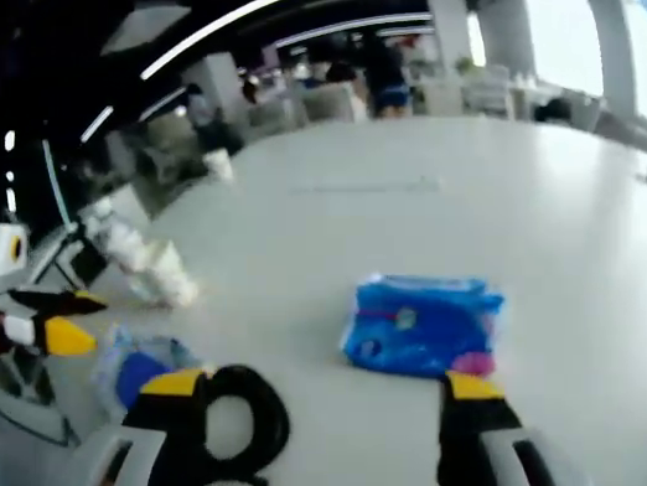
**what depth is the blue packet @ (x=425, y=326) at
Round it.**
Approximately 20 centimeters

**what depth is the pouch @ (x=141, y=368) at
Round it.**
Approximately 22 centimeters

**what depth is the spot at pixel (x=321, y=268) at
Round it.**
Approximately 32 centimeters

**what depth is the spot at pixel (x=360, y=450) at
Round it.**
Approximately 15 centimeters

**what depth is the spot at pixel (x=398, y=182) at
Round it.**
Approximately 46 centimeters

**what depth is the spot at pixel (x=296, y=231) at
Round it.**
Approximately 41 centimeters

